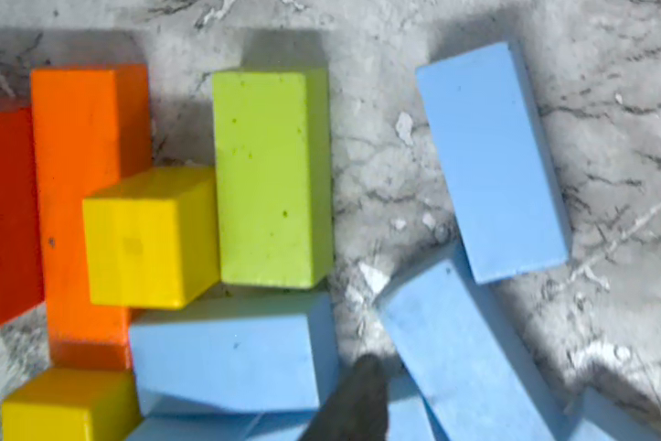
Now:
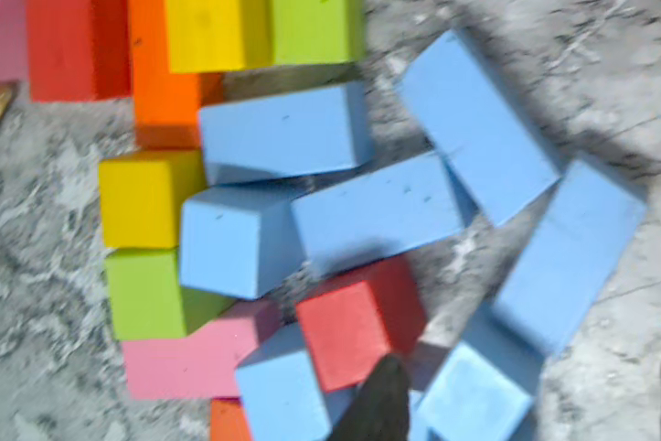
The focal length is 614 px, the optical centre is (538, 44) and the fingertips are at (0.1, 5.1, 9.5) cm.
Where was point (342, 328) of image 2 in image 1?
out of view
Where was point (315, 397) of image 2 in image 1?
out of view
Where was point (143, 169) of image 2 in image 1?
[57, 415]
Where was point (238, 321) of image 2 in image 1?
out of view
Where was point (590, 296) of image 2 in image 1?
out of view
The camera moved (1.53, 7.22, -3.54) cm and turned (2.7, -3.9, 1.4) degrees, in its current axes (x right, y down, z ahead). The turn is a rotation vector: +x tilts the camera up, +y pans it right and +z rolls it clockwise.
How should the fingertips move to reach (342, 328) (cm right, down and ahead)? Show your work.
Same point in image 1: out of view, so can't triangulate
Estimated depth ≈ 20.8 cm
Right of the camera ≈ -6.6 cm
Down from the camera ≈ 9.0 cm
Offset = (right, down, depth) - fingertips = (-6.6, 9.0, 20.8) - (0.1, 5.1, 9.5) = (-6.7, 3.9, 11.3) cm
Between the fingers? no
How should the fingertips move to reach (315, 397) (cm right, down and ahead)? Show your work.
Same point in image 1: out of view, so can't triangulate
Estimated depth ≈ 21.1 cm
Right of the camera ≈ -7.6 cm
Down from the camera ≈ 11.3 cm
Offset = (right, down, depth) - fingertips = (-7.6, 11.3, 21.1) - (0.1, 5.1, 9.5) = (-7.7, 6.2, 11.6) cm
Between the fingers? no
